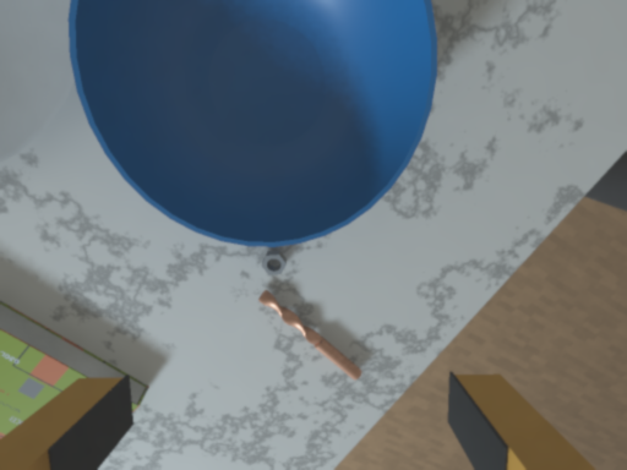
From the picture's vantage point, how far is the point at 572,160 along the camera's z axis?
23.5cm

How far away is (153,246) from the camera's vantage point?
0.812 feet

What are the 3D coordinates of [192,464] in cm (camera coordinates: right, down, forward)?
(-12.1, 23.0, 33.7)

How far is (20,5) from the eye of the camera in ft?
0.601

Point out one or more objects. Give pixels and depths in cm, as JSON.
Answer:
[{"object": "nut", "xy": [274, 268], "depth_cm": 25.3}, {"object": "bowl", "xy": [256, 107], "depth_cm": 21.0}]

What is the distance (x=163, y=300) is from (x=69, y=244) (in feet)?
0.253

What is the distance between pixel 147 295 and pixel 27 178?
0.367 ft

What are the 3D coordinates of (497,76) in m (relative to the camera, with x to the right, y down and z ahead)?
(0.116, -0.100, 0.213)

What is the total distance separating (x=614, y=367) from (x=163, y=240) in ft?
6.815

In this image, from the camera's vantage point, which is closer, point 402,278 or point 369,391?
point 402,278

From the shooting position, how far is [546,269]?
1.343 meters

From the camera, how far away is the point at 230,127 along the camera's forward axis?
0.215 metres

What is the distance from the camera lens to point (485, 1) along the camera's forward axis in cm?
19.7

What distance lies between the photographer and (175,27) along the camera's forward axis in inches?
7.29

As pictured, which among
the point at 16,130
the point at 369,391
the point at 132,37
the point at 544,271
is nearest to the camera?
the point at 132,37

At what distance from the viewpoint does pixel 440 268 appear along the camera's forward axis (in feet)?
0.864

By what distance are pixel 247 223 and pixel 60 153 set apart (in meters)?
0.136

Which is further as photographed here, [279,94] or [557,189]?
[557,189]
